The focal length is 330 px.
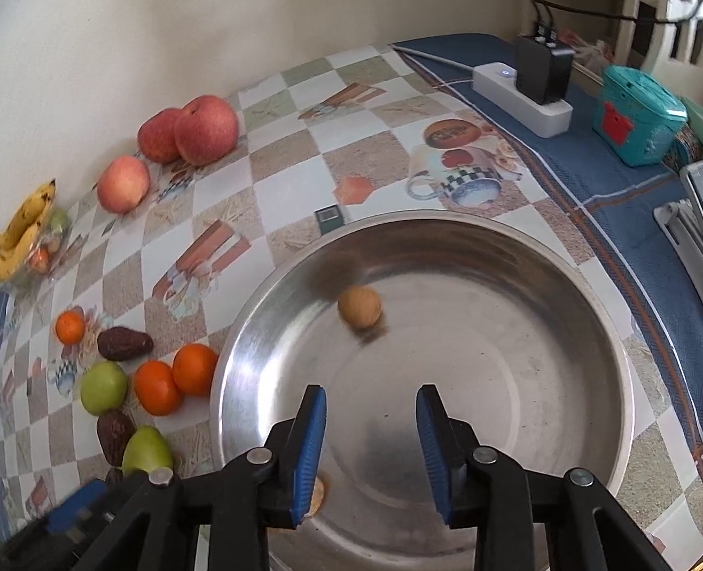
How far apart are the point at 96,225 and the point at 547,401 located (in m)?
0.54

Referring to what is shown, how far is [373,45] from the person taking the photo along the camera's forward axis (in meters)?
0.37

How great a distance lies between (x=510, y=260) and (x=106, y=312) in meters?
0.36

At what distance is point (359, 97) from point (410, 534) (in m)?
0.41

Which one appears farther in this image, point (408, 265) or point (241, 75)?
point (241, 75)

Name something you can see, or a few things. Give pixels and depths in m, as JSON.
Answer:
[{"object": "steel bowl", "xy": [605, 338], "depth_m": 0.139}]

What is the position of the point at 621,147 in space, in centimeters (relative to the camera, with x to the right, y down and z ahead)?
(26.6, -14.7, 22.3)

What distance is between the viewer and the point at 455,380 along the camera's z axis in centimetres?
17.8

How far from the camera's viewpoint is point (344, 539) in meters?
0.14

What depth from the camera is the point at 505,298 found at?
0.623 ft

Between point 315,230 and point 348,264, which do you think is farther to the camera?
point 315,230

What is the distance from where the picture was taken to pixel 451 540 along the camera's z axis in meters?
0.13

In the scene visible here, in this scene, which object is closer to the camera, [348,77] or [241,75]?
[348,77]

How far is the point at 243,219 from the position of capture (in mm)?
265

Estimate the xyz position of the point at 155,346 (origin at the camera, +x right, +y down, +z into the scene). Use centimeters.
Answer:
(-16.5, 4.7, 23.5)

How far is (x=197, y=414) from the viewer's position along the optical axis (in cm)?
20.0

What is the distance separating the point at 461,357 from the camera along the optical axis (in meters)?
0.18

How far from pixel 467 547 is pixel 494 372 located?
0.346 feet
